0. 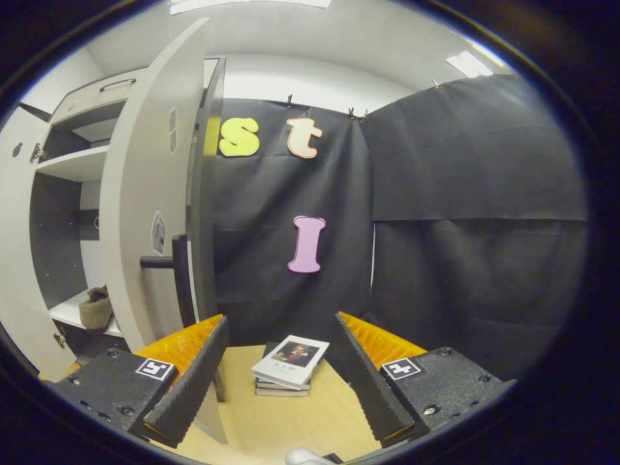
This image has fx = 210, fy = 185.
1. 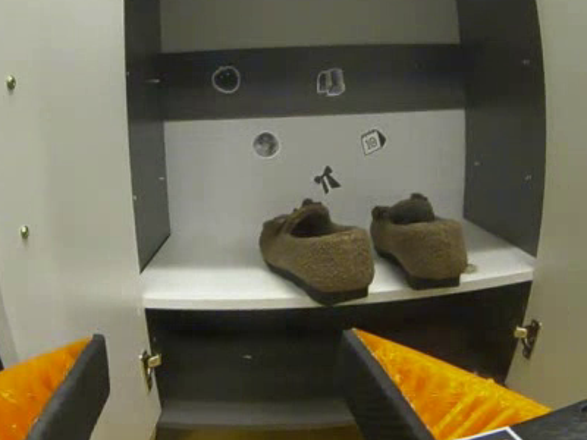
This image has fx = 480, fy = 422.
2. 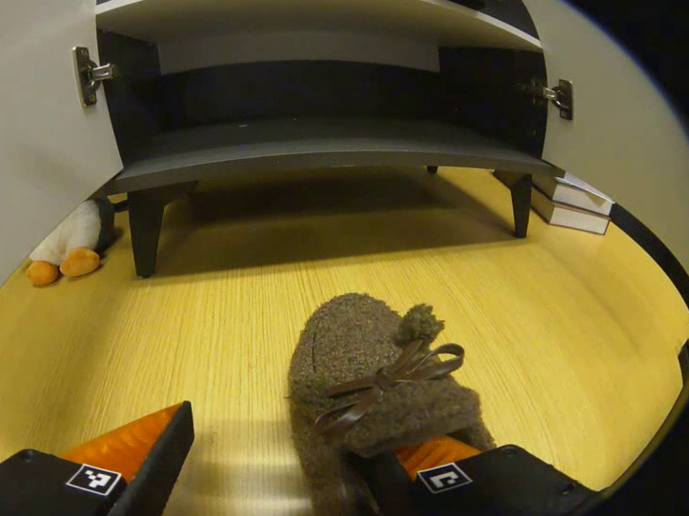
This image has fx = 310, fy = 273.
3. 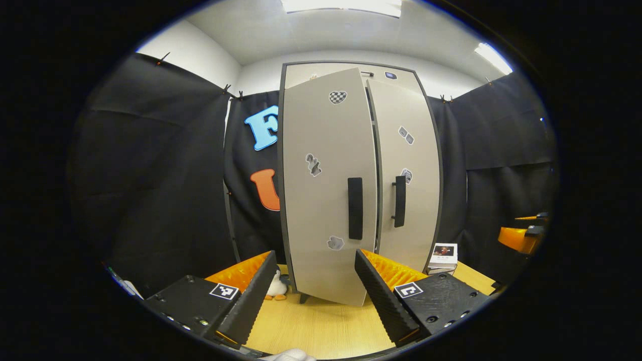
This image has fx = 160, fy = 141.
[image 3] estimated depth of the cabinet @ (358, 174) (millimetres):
319
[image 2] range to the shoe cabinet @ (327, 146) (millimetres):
243
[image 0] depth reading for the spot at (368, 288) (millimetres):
1072
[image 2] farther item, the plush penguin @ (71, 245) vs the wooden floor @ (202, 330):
plush penguin
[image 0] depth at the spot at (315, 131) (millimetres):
1066
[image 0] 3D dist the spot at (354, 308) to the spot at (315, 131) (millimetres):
1147
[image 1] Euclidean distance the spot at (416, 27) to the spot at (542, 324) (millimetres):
509
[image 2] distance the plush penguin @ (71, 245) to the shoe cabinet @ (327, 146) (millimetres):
311
